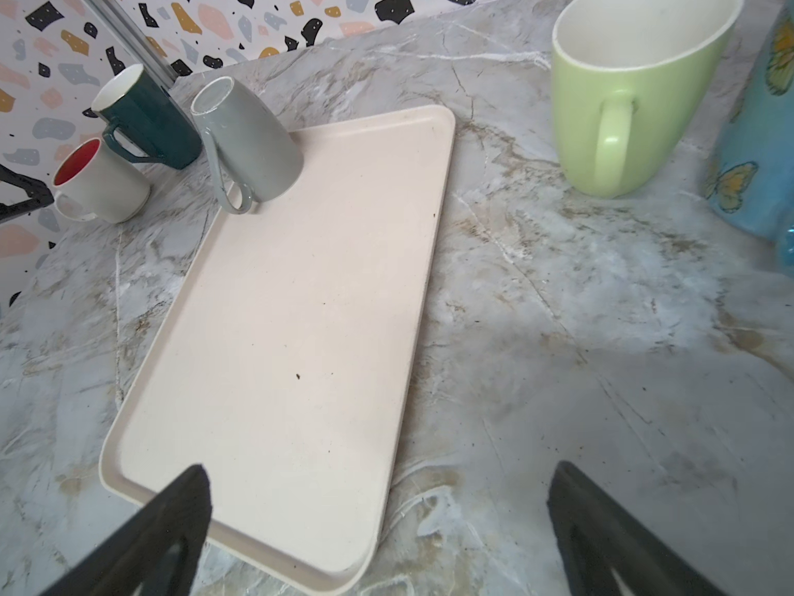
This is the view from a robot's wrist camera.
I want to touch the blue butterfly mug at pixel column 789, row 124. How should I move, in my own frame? Head 183 millimetres to the right, 78 millimetres up and 109 millimetres forward.
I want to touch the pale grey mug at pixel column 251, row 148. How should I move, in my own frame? Head 134 millimetres to the left, 45 millimetres up and 308 millimetres forward.
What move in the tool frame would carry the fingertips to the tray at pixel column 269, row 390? The TCP reaches the tray at pixel column 269, row 390 after a tool-frame translation of 93 millimetres to the left, 112 millimetres down and 155 millimetres forward.
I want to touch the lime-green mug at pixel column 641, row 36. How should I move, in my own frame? Head 158 millimetres to the right, 119 millimetres up and 192 millimetres forward.
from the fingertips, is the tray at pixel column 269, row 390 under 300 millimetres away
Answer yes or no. Yes
